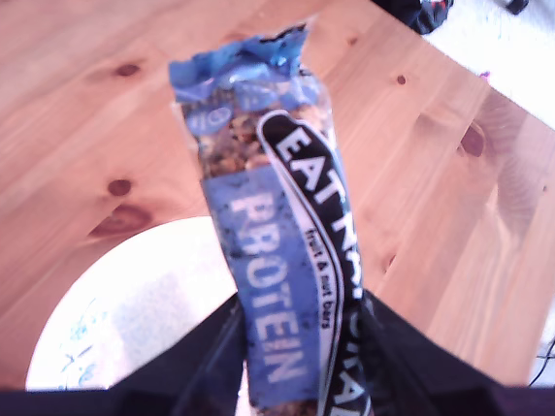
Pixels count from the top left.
Tell me the distance from the viewpoint to the surface at (513, 196). (in m) Reply in plain English. The distance from the camera to the surface at (513, 196) is 0.408 meters.
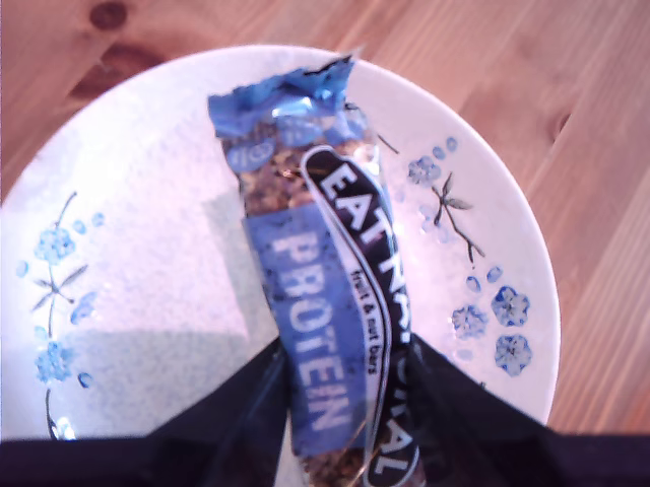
Tell me the distance from the viewpoint to the surface at (108, 401). (in m) Reply in plain English. The distance from the camera to the surface at (108, 401) is 0.164 meters.
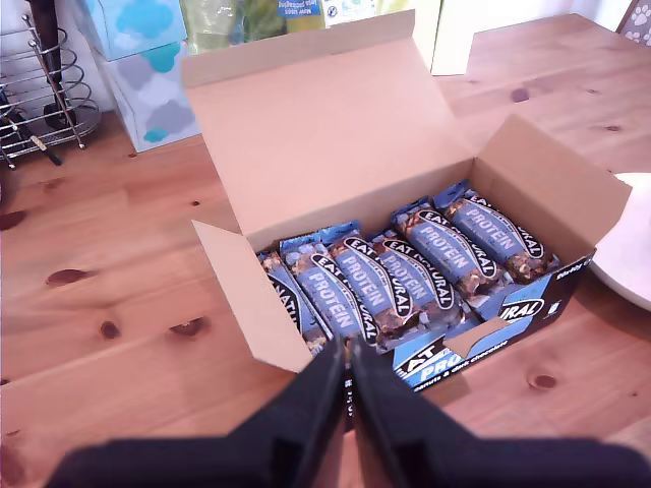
Tell me the distance from the viewpoint to the surface at (372, 272). (in m) Reply in plain English. The distance from the camera to the surface at (372, 272) is 0.378 meters.
